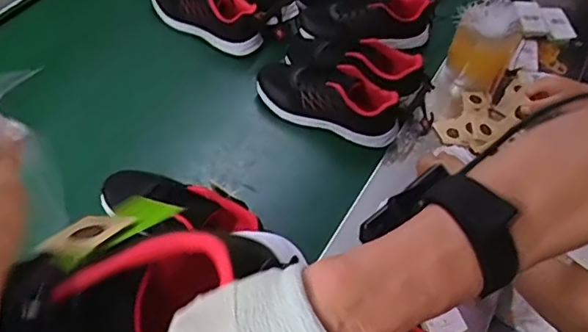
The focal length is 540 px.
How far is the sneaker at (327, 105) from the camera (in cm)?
96.8
